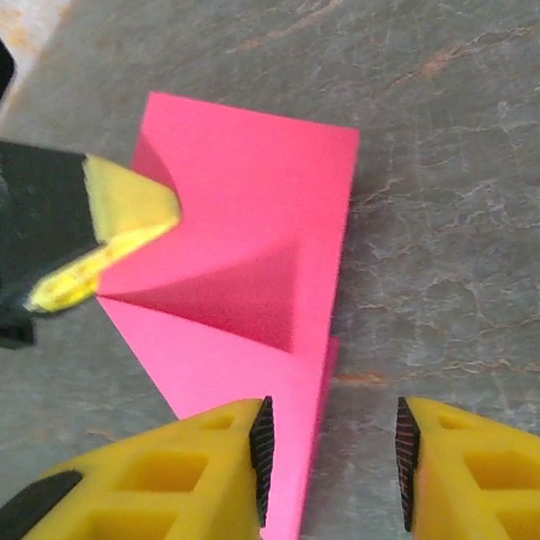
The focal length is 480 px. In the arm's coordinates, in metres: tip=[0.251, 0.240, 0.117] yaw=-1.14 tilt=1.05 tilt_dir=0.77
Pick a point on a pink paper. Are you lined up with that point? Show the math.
Pink paper: at (222, 305)
Going straight down, the gripper lands at: (480, 458)
Offset right in the picture ≈ -0.080 m
Offset up in the picture ≈ 0.056 m
Picture right, in the arm's axes = (cos(yaw), sin(yaw)) = (cos(-1.14), sin(-1.14)) = (0.418, -0.909)
Picture up, in the arm's axes = (-sin(yaw), cos(yaw)) = (0.909, 0.418)
Move = offset right × picture right + offset up × picture up = -0.080 × (0.418, -0.909) + 0.056 × (0.909, 0.418) = (0.017, 0.096) m
Target = tip + move = (0.251, 0.240) + (0.017, 0.096) = (0.268, 0.336) m
Length of the move = √(0.017² + 0.096²) = 0.097 m
Lined up (within 0.02 m)? 0.097 ≥ 0.02, so no
